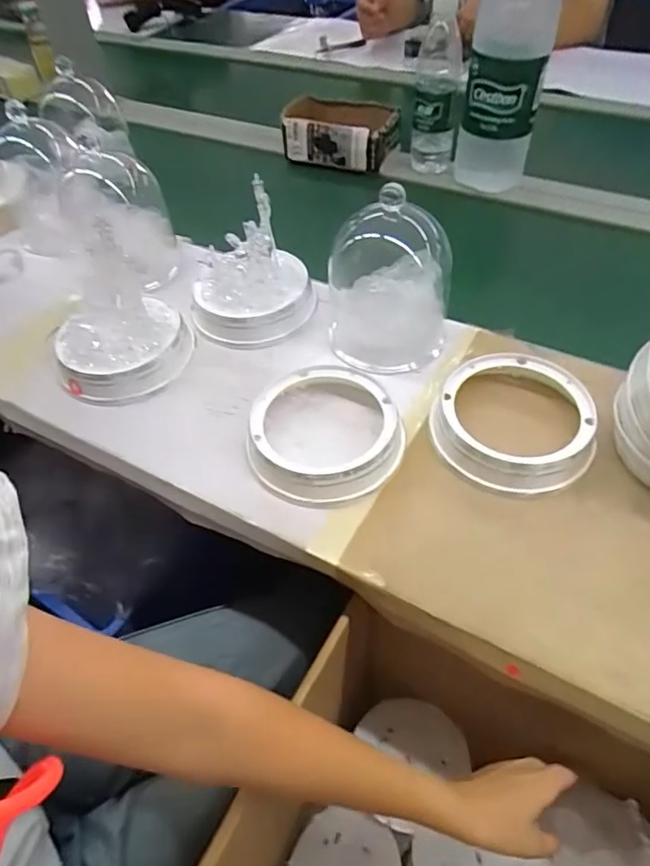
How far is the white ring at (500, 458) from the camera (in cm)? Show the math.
Edge pixels: (428, 424), (598, 424)
True span ≈ 16.1 cm
Apparent span = 598 - 428 = 170 px
Focal length ≈ 550 px
Depth = focal length × true span / apparent span = 550 × 16.1 / 170 = 52.1 cm
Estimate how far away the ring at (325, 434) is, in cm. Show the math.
Edge pixels: (247, 434), (405, 434)
True span ≈ 15.1 cm
Apparent span = 405 - 247 = 158 px
Depth = focal length × true span / apparent span = 550 × 15.1 / 158 = 52.6 cm
